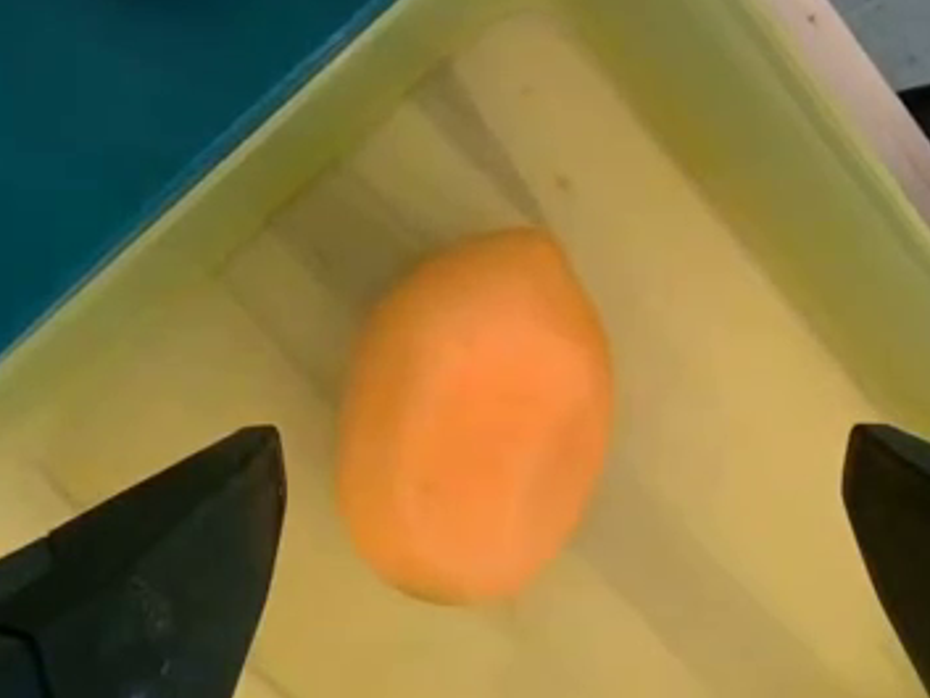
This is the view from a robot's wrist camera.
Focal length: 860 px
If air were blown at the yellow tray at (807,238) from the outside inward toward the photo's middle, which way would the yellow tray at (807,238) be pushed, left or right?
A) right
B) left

B

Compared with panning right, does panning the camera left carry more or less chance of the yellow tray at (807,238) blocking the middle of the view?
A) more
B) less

B

